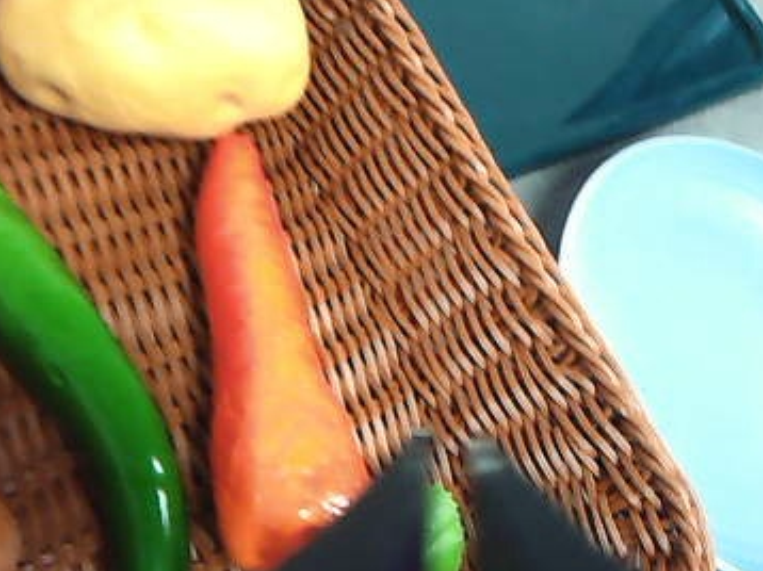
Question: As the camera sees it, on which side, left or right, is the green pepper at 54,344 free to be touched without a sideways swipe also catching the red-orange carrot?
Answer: left

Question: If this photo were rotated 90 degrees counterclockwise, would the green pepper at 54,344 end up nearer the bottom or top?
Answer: bottom

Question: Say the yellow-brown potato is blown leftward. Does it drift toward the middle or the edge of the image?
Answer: the edge

